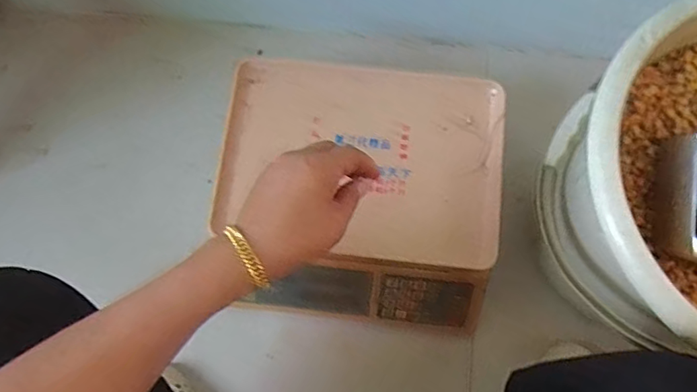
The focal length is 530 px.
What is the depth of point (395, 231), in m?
0.625
